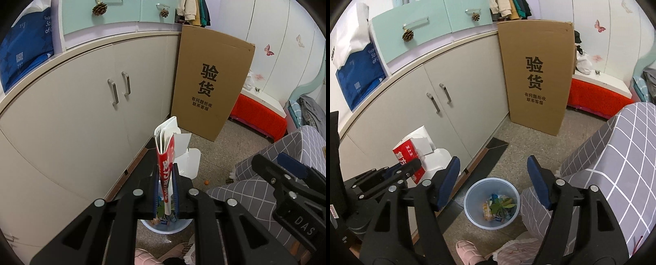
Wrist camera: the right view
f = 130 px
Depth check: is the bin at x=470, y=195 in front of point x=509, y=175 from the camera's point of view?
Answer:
yes
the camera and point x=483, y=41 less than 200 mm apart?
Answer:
no
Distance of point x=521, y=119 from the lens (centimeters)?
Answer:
~102.5 cm
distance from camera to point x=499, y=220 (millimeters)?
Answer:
~553 mm
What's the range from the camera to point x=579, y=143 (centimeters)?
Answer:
~82.8 cm
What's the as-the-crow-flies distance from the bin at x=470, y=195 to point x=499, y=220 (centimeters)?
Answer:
~25.0 cm
